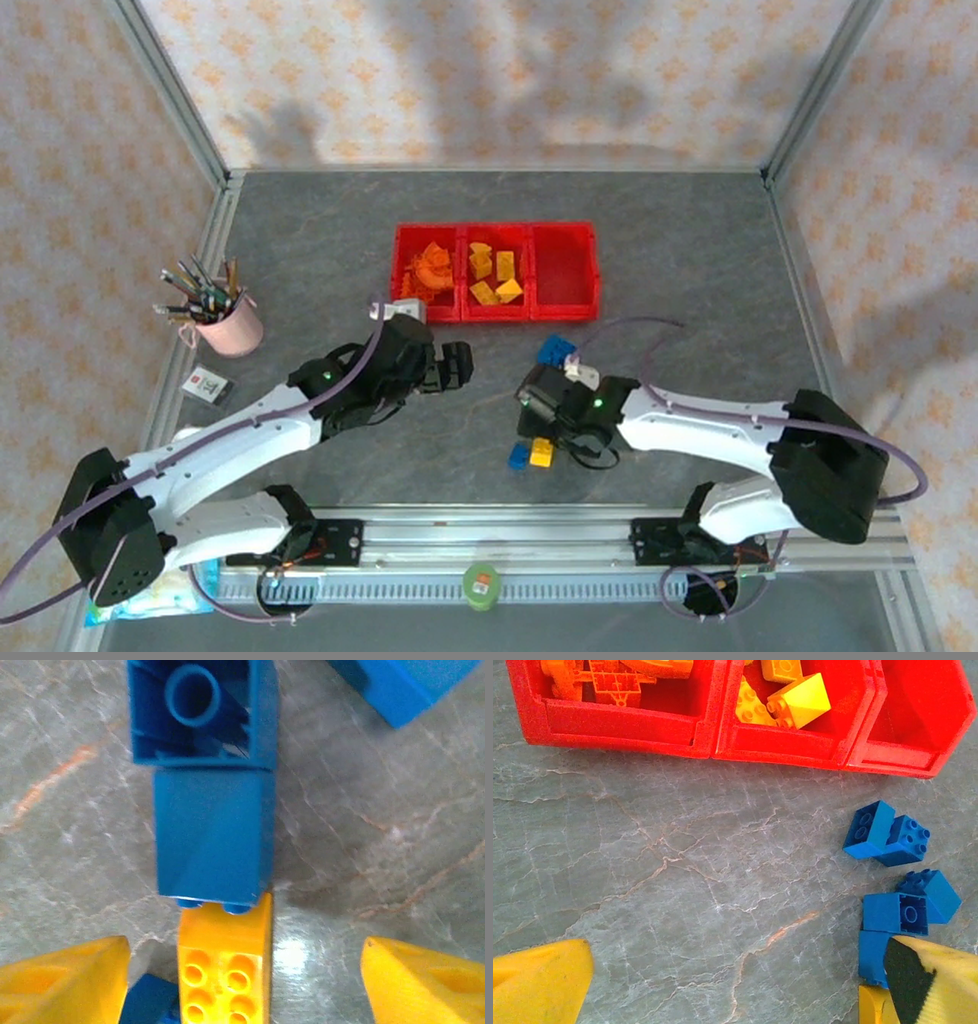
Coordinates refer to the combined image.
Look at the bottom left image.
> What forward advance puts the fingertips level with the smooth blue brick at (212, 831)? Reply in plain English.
Roughly 0.3 inches ahead of the tips.
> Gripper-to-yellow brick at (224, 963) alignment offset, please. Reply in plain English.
Just 0.3 inches left and 0.4 inches down.
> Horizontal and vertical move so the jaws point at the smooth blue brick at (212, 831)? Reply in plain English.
0.4 inches left and 1.5 inches up.
